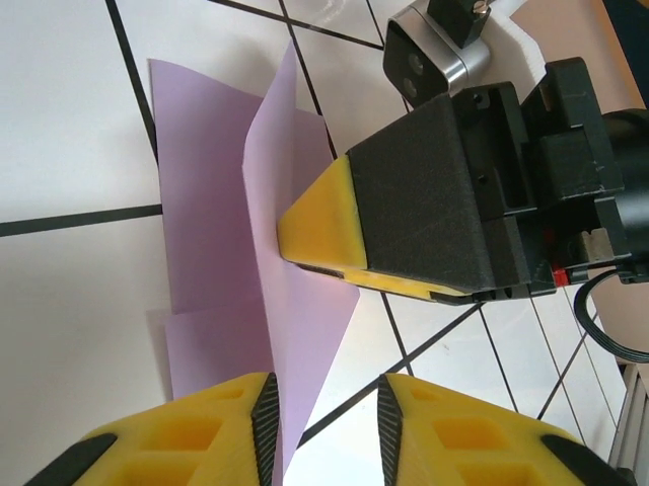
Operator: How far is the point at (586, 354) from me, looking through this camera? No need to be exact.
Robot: The camera is 420 mm from the point at (586, 354).
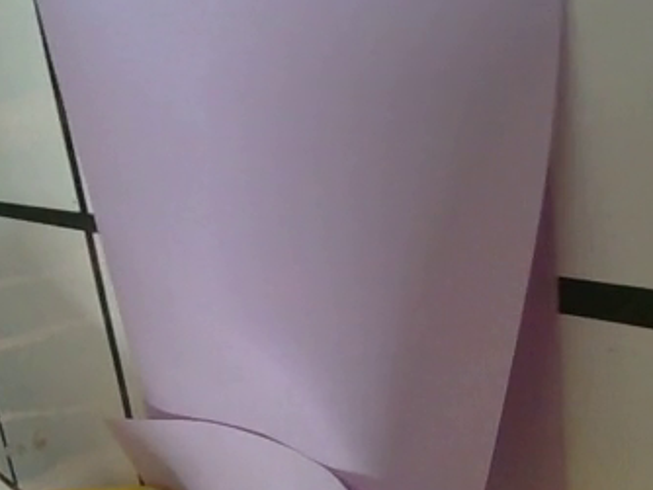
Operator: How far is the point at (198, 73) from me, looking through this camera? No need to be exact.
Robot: The camera is 117 mm from the point at (198, 73).
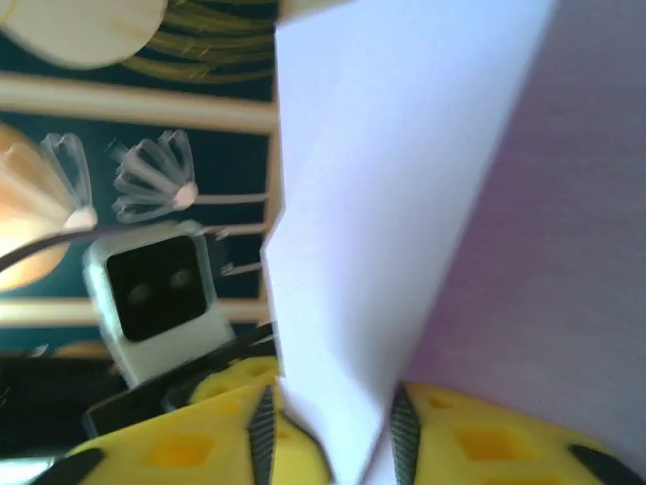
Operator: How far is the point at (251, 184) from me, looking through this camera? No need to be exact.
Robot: The camera is 700 mm from the point at (251, 184).
